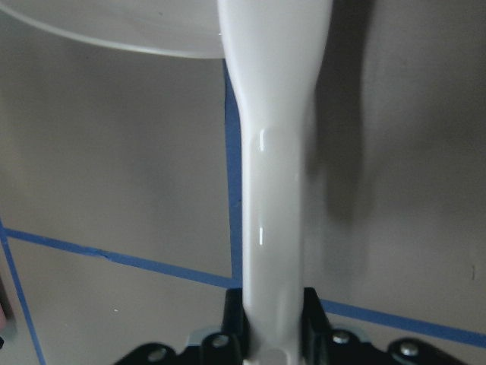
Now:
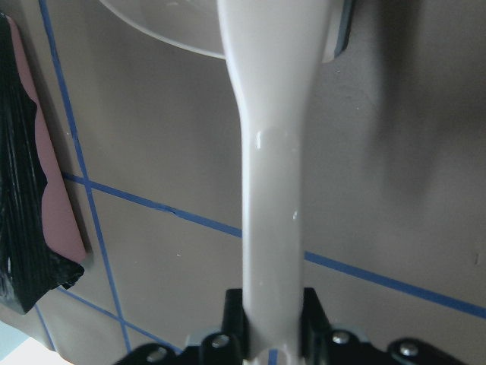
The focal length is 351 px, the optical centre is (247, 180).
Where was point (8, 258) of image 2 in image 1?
out of view
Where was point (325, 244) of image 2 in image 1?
hidden
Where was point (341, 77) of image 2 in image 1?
hidden
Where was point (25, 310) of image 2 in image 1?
out of view
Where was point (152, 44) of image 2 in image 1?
[63, 50]
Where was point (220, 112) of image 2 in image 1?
[150, 125]
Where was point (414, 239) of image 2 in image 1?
[393, 257]
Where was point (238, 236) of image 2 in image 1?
[185, 278]
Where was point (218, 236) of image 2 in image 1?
[161, 280]
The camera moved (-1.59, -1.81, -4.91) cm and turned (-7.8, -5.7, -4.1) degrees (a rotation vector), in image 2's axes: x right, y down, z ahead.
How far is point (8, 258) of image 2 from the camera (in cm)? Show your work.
Same point in image 1: out of view, so can't triangulate
Depth ≈ 36.5 cm
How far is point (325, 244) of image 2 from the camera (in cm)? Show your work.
Same point in image 1: hidden, so can't triangulate
Depth ≈ 28.6 cm
